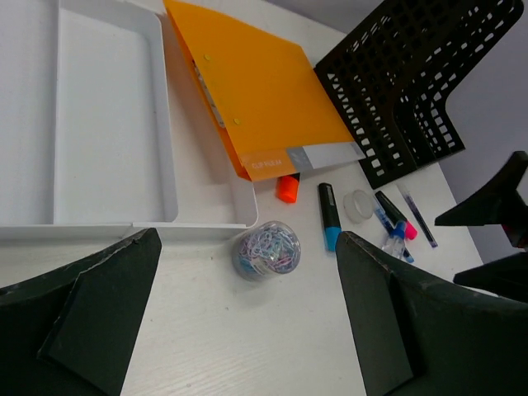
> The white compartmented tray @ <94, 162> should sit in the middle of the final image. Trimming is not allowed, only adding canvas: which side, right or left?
Left
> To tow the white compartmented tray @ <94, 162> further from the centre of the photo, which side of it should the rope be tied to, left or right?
Left
